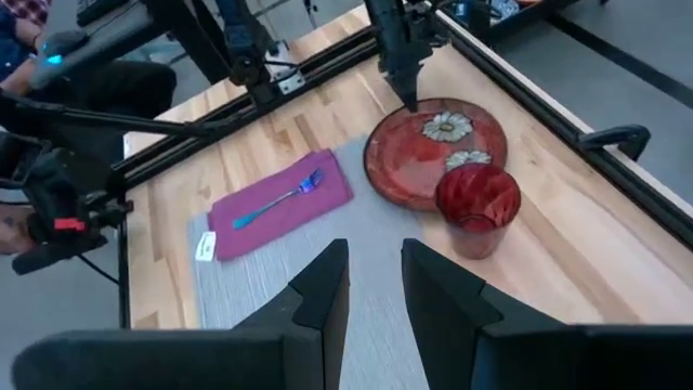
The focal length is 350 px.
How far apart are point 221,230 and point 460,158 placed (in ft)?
1.34

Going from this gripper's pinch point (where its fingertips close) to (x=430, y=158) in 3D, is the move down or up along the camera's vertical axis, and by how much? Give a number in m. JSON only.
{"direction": "up", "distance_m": 0.076}

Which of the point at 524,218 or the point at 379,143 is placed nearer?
the point at 524,218

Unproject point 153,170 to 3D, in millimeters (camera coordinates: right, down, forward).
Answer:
(-388, -52, 717)

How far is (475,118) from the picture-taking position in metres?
0.55

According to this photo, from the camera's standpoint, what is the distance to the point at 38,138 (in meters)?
0.57

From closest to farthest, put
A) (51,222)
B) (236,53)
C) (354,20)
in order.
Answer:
(51,222) < (236,53) < (354,20)

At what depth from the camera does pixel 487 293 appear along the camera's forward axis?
7.1cm

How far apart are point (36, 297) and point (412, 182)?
2020mm

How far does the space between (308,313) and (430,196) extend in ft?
1.53

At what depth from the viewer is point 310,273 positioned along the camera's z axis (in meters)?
0.08

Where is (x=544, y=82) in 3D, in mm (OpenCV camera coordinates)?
(930, -524, 1614)

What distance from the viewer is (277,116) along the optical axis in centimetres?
71.5

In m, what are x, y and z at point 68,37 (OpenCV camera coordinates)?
(-0.715, -0.414, 0.910)

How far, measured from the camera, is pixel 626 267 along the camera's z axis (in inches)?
16.04

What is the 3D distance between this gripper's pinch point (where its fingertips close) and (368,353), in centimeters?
37.4

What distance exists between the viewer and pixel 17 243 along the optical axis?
48.6 cm

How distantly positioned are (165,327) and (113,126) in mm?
371

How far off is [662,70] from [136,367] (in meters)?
2.07

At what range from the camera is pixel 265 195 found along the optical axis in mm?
615

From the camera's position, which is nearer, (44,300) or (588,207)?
(588,207)

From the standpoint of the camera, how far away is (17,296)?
5.631 feet

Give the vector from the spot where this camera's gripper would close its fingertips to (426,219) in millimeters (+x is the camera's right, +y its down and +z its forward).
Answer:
(109, 15, 400)

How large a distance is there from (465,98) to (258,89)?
39.0cm

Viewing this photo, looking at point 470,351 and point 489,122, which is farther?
point 489,122

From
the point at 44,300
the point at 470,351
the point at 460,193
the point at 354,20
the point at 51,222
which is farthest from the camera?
the point at 44,300

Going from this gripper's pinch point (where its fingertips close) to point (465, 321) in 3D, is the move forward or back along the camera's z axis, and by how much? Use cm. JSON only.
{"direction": "back", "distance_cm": 4.5}
